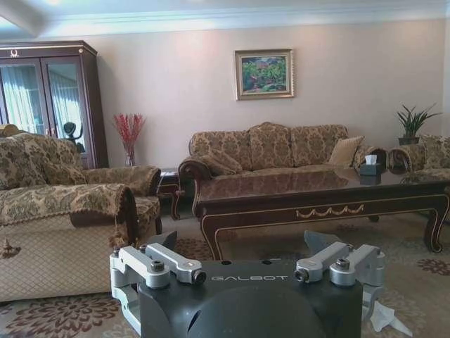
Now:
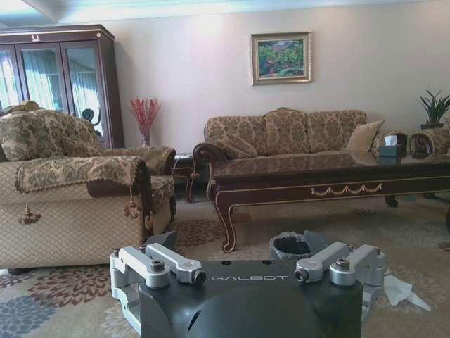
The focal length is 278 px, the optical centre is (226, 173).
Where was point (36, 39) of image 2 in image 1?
[15, 54]
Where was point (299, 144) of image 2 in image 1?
[283, 158]
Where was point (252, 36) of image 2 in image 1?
[236, 52]
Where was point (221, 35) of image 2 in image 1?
[205, 51]
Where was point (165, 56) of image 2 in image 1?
[149, 71]
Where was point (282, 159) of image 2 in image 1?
[266, 177]
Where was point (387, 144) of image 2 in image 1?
[368, 162]
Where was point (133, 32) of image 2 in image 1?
[117, 47]
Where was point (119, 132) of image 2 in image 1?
[102, 147]
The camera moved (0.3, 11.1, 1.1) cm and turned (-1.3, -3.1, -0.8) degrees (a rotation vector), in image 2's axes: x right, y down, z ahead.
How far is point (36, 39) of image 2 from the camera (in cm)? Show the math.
Same point in image 1: (15, 54)
Lens distortion: small
Without the rotation = (15, 54) rotated by (1.3, 3.1, 0.8) degrees = (38, 48)
Disparity in y = 48 - 39 = 9 px, too small to triangulate
Estimated depth ≈ 313.6 cm
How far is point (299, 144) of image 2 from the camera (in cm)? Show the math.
Same point in image 1: (283, 158)
Lens distortion: small
Without the rotation = (283, 158) rotated by (1.3, 3.1, 0.8) degrees = (299, 152)
Disparity in y = 152 - 144 = 8 px, too small to triangulate
Estimated depth ≈ 346.4 cm
